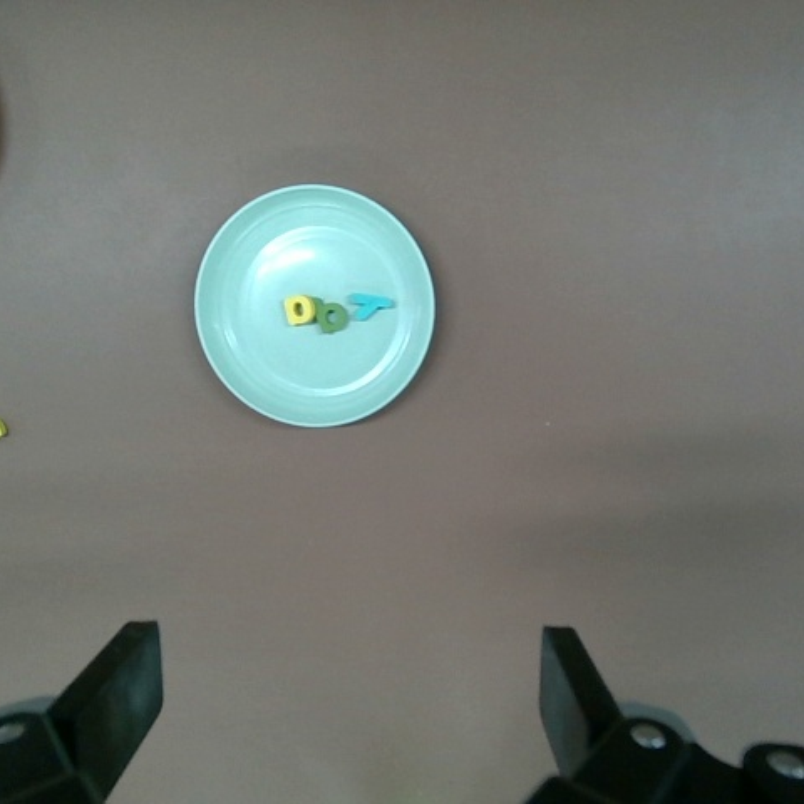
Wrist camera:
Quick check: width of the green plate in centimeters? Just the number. 20.2
